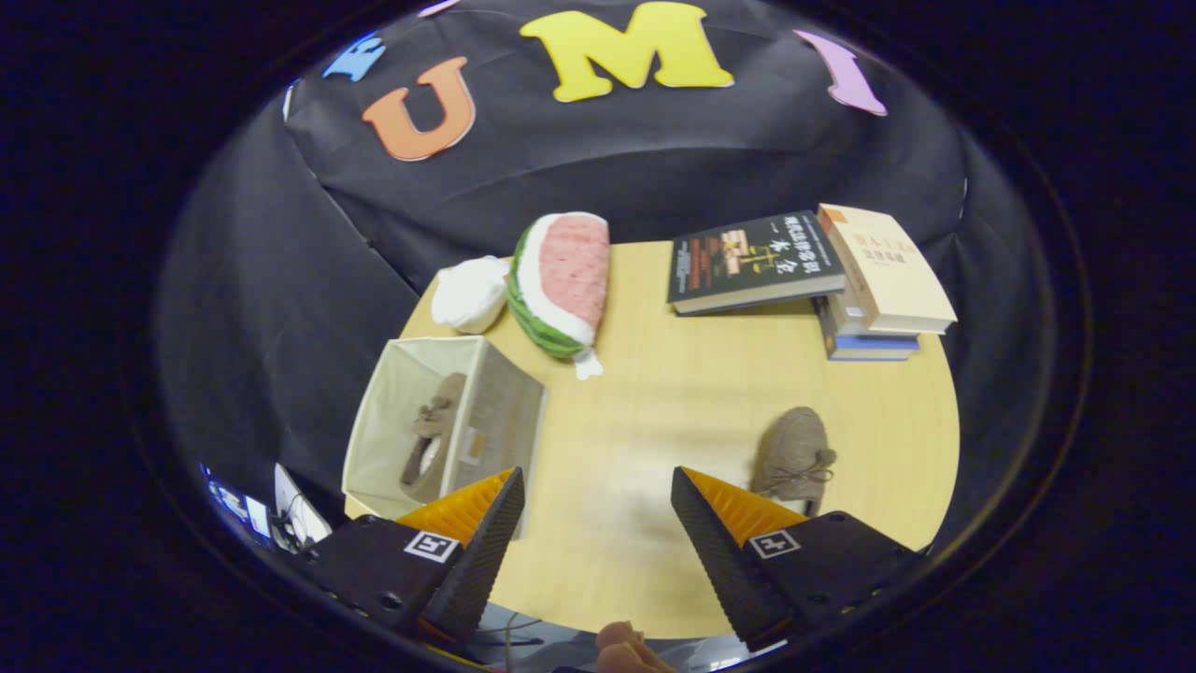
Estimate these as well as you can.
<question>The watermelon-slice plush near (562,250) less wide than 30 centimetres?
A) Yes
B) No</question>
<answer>A) Yes</answer>
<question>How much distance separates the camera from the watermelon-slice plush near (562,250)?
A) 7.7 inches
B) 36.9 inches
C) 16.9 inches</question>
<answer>C) 16.9 inches</answer>
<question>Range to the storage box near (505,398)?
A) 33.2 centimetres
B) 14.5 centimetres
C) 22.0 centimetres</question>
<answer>A) 33.2 centimetres</answer>
